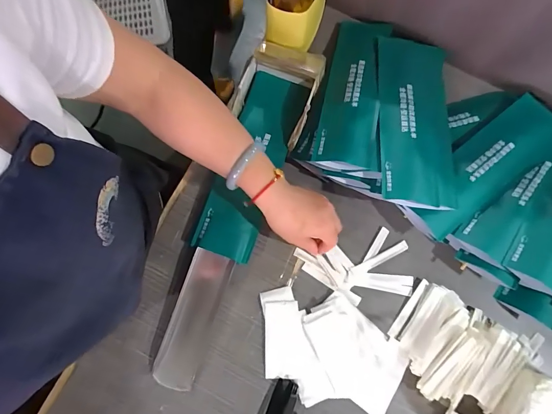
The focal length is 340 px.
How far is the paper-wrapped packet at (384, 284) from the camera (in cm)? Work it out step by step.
Edges: (347, 280), (413, 285)
Real span: about 9.2 cm
Span in the image = sqrt((413 - 347)^2 + (285 - 280)^2) = 66 px
Distance = focal length * real span / span in the image = 340 * 9.2 / 66 = 47.4 cm
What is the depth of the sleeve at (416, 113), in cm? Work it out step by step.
Edges: (410, 41), (418, 207)
Real span: about 24.0 cm
Span in the image = sqrt((418 - 410)^2 + (207 - 41)^2) = 166 px
Distance = focal length * real span / span in the image = 340 * 24.0 / 166 = 49.2 cm
